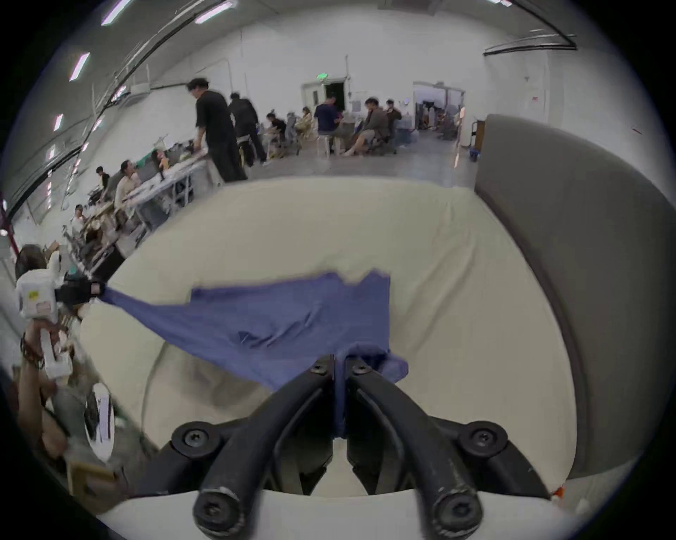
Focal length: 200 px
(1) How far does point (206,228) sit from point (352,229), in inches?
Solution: 28
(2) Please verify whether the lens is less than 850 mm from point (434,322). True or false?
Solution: true
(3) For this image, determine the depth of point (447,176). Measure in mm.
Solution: 2887
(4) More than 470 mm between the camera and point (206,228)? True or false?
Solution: true
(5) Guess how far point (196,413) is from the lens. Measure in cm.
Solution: 28
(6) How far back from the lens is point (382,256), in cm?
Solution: 59
